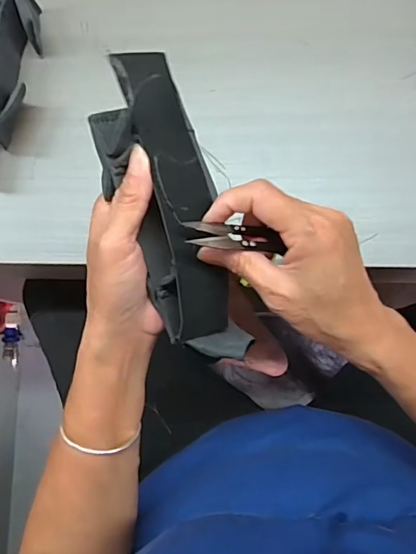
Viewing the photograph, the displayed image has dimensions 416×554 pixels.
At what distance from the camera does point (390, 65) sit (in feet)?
1.462

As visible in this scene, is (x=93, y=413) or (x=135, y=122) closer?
(x=135, y=122)

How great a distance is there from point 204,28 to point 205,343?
329 mm

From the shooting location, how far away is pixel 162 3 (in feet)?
1.561

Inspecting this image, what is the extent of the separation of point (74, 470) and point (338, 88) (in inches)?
15.89

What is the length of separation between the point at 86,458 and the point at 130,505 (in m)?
0.056

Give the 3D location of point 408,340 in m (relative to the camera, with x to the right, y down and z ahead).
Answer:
(0.130, 0.041, 0.294)

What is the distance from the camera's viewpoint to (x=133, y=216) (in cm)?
27.6

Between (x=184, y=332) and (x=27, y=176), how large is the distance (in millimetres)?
263

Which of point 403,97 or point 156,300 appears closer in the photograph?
point 156,300

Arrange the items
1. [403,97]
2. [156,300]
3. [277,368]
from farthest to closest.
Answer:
[277,368] → [403,97] → [156,300]

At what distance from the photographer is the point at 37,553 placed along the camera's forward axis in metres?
0.310

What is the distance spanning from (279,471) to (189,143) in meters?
0.242

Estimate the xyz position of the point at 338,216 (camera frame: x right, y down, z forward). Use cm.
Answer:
(7.7, -3.5, 27.3)

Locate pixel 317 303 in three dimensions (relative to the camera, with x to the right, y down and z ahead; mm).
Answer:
(64, 16, 268)

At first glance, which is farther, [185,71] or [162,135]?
[185,71]

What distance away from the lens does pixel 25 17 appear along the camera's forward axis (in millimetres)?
441

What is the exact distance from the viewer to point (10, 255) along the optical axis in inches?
17.86

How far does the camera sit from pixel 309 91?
0.453 m

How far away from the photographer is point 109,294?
11.21 inches

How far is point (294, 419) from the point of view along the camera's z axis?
15.96 inches

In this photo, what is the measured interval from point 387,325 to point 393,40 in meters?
0.310

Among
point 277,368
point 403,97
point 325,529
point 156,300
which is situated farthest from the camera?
point 277,368
